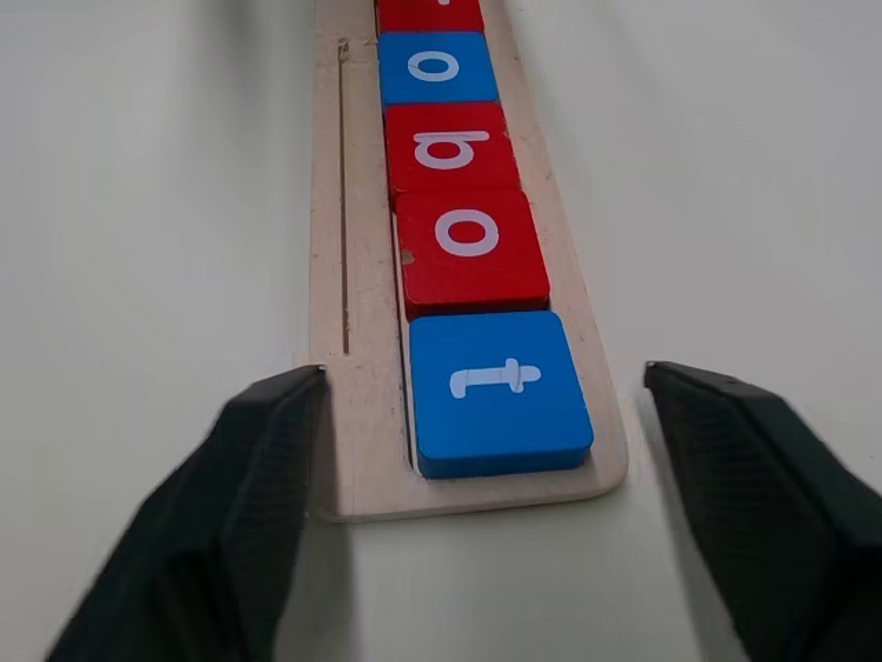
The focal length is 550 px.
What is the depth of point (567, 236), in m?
0.134
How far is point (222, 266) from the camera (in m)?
0.131
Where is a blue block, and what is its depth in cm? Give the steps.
Location: (510, 414)
Edge pixels: (413, 399), (579, 387)
Apparent size = √((579 - 413)² + (399 - 387)²) = 166 px
Physical size ≈ 3.1 cm
Distance = focal length × physical size / apparent size = 550 × 3.1 / 166 = 10.3 cm
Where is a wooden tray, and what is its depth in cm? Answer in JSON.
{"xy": [365, 476], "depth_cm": 10.1}
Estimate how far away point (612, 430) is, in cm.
10.8
